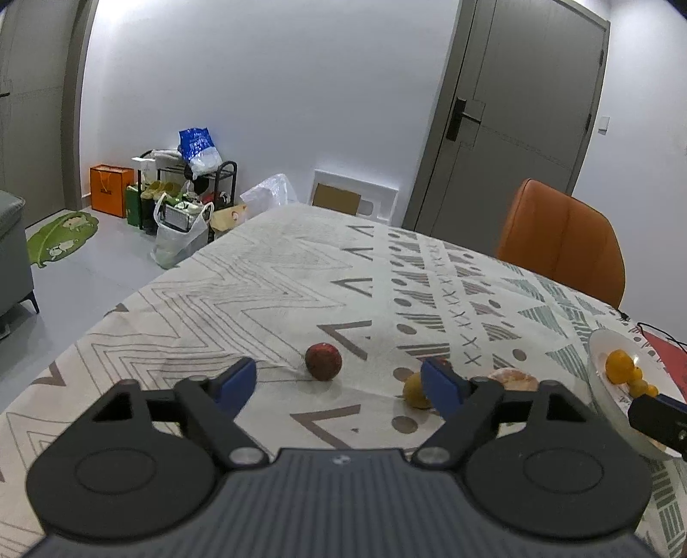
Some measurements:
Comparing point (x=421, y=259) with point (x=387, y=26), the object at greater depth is point (x=387, y=26).
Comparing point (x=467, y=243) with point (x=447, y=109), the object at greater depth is point (x=467, y=243).
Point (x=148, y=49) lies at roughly 1.4 meters from the camera.
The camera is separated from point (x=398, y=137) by 1.5 meters.
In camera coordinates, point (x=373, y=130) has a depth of 1.5 meters.
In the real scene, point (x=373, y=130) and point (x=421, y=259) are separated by 1.3 meters, point to point.
